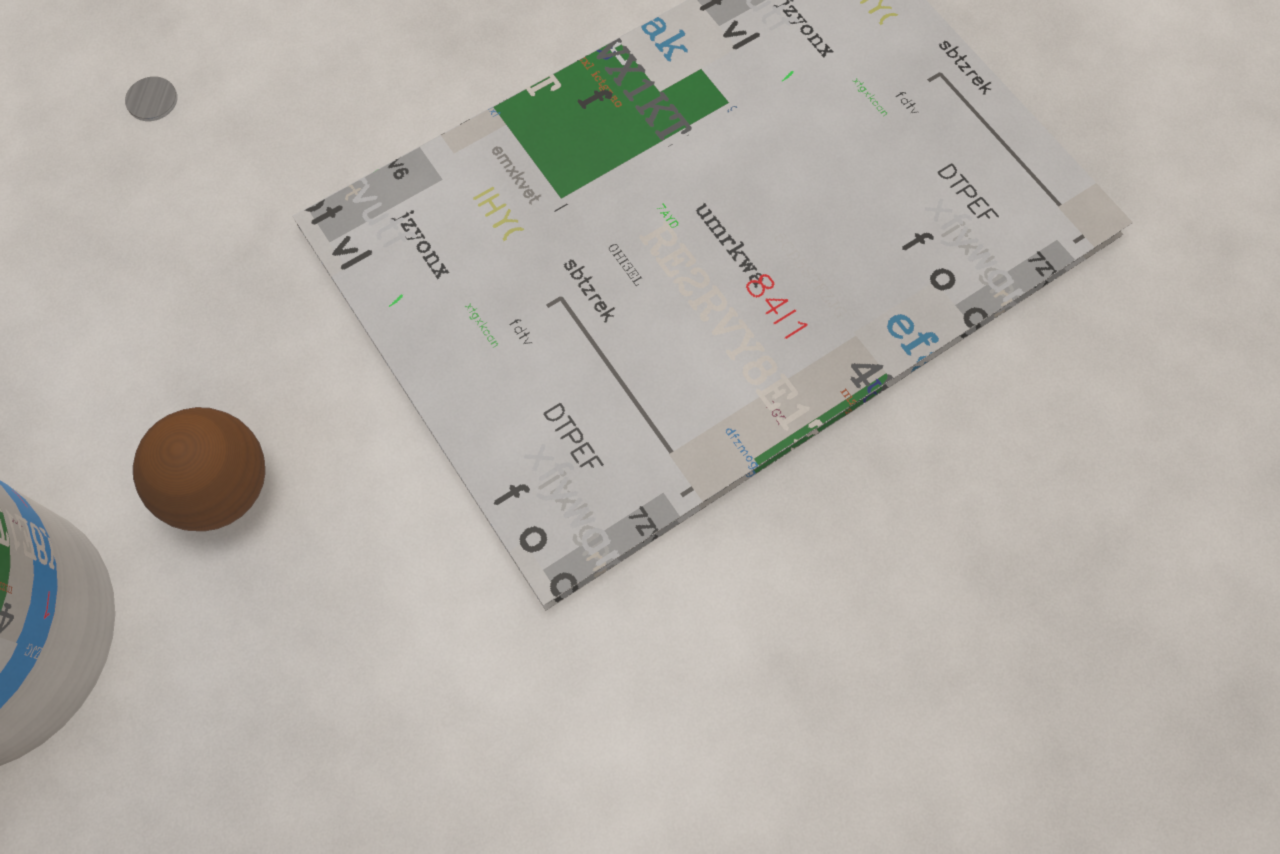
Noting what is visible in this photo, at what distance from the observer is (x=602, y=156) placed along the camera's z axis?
42.6 centimetres

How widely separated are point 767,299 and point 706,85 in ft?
0.300

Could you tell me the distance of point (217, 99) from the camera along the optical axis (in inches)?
17.55

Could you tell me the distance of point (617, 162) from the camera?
1.394 feet

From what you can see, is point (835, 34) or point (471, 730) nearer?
point (471, 730)

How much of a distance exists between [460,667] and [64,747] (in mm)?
124

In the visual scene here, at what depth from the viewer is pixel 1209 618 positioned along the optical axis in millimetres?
376

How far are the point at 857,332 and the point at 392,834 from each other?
22.2 centimetres

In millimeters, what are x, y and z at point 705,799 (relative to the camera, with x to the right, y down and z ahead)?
(20, 114, 357)

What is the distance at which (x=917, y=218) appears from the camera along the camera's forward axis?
1.367 feet

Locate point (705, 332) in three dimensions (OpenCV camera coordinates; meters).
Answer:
(0.023, -0.033, 0.401)

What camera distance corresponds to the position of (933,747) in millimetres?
362

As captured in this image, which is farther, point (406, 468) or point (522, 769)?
point (406, 468)

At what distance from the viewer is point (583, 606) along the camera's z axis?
0.378 meters

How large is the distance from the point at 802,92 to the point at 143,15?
0.261 metres

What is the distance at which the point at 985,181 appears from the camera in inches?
16.61

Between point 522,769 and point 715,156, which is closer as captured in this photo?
point 522,769
